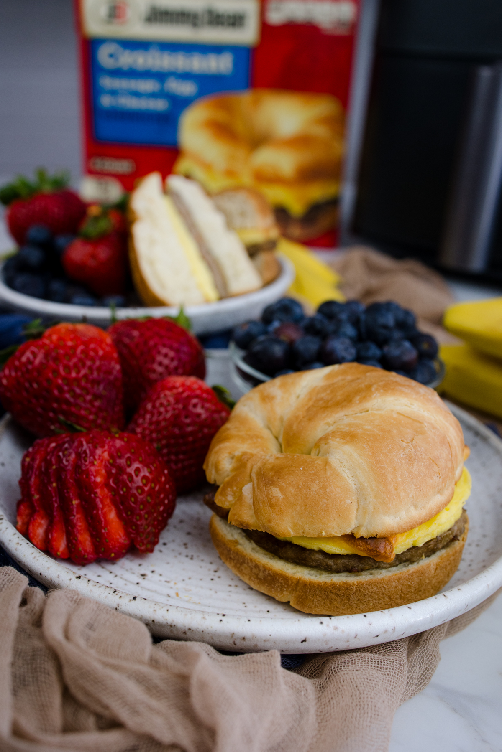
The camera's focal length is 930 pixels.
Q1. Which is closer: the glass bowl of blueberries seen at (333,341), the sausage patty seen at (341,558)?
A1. the sausage patty

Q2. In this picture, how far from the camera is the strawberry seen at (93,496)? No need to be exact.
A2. 340 millimeters

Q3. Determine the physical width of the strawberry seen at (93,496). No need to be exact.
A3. 48 millimeters

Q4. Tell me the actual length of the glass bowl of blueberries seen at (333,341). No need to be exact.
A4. 99 millimeters

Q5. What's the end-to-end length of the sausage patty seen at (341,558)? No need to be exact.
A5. 93 millimeters

